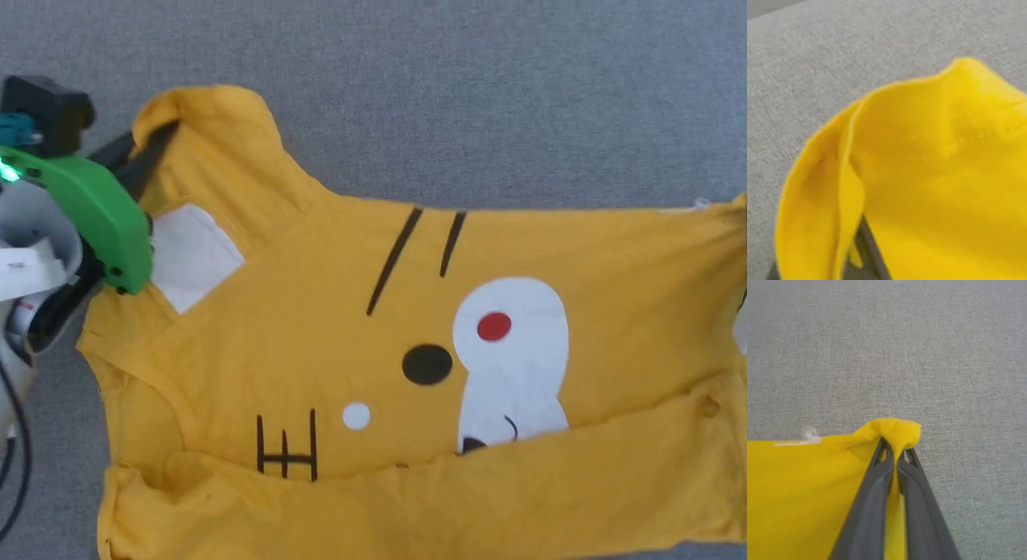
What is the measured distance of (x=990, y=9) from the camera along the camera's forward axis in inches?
9.40

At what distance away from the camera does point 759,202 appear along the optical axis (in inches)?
5.97

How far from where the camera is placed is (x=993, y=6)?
241 mm

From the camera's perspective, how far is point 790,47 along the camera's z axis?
208mm

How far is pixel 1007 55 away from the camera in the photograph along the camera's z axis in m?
0.215
